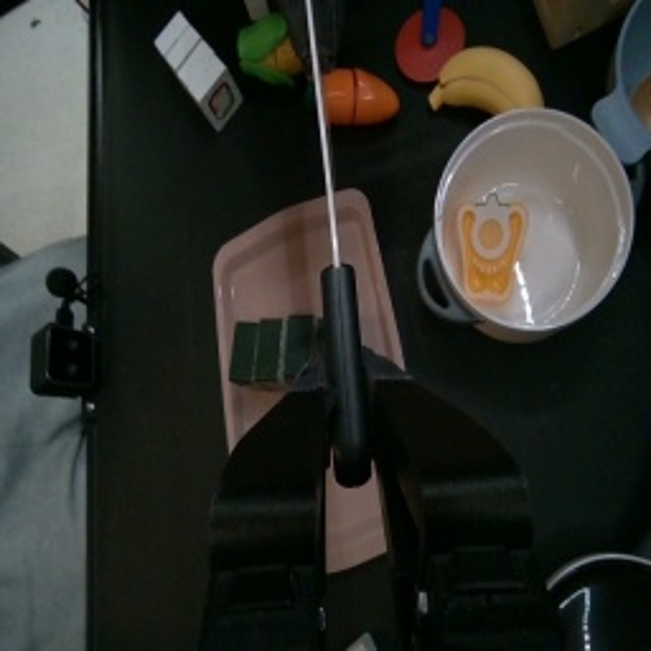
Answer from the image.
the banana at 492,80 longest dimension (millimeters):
76
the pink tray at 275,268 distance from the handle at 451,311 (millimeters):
174
